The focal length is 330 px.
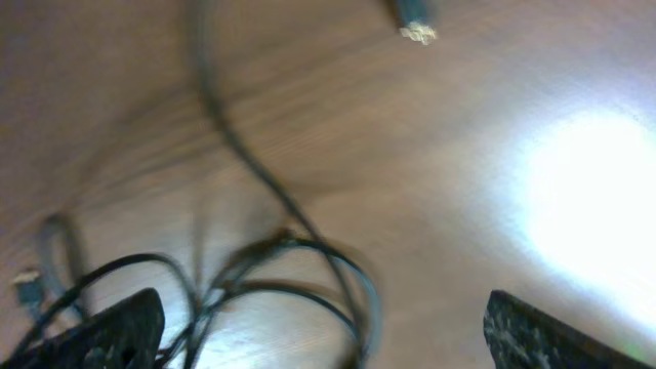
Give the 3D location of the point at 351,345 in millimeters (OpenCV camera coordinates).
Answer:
(21, 131, 267)

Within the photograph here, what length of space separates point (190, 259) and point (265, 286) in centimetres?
6.2

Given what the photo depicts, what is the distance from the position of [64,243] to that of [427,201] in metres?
0.279

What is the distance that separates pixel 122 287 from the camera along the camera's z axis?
26.6cm

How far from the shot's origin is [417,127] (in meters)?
0.214

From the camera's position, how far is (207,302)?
0.866 feet

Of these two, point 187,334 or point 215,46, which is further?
point 187,334

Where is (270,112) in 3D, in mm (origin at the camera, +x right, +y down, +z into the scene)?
(-36, -46, 218)

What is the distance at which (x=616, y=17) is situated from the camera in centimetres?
18.8

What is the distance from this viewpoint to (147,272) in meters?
0.260

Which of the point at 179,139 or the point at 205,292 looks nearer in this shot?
the point at 179,139

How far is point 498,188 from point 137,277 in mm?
277

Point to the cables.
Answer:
(284, 198)

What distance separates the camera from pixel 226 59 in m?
0.210

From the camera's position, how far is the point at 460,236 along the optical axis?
0.766ft

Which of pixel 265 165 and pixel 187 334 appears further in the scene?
pixel 187 334

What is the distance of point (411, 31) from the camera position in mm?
198

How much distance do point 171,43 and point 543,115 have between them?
239 mm

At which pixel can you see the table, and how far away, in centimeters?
(593, 195), 21.9 centimeters
